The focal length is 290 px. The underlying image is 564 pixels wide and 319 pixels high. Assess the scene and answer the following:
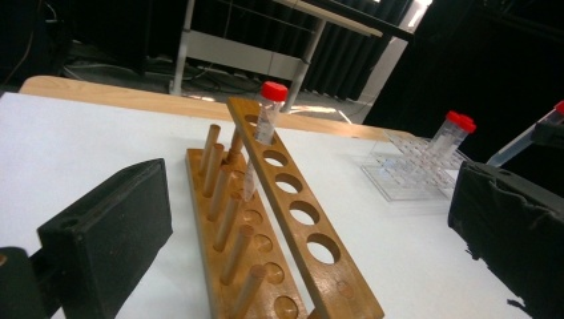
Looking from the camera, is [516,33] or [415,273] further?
[516,33]

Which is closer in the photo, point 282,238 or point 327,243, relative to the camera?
point 327,243

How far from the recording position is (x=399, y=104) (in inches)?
61.98

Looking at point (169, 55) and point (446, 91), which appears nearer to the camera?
point (446, 91)

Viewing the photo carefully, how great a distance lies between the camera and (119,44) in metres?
1.53

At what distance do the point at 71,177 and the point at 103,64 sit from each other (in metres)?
1.80

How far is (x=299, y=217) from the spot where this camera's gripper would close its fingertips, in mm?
219

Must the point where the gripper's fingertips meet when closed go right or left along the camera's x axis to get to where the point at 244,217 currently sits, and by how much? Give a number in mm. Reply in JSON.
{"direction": "left", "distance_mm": 46}

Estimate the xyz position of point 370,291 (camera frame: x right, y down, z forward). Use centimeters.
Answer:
(5.1, 7.6, 16.5)

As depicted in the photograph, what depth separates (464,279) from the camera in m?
0.34

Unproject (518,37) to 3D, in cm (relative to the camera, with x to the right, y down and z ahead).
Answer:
(94.5, -49.0, 114.9)

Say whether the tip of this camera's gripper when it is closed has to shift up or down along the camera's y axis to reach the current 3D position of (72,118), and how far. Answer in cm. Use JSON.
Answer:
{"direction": "up", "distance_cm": 5.4}

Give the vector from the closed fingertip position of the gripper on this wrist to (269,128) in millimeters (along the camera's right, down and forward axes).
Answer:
(-21, -35, 140)

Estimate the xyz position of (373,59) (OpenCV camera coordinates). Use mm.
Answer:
(825, -917, 2613)

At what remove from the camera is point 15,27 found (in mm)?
1038

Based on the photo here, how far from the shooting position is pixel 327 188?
392 millimetres

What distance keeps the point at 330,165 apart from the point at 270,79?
2044mm

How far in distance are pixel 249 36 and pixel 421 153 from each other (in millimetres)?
1911

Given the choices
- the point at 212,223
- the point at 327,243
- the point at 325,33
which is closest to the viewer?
the point at 327,243

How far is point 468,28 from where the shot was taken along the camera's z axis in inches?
50.64

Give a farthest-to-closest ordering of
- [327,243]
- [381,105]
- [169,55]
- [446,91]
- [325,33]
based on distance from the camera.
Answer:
1. [325,33]
2. [169,55]
3. [381,105]
4. [446,91]
5. [327,243]

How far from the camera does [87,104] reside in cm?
35.1

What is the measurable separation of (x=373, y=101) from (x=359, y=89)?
1.134 feet

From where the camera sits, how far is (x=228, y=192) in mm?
292

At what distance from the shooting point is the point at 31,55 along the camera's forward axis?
113.0 centimetres

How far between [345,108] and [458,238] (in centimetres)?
231.9

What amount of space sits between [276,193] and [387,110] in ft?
5.17
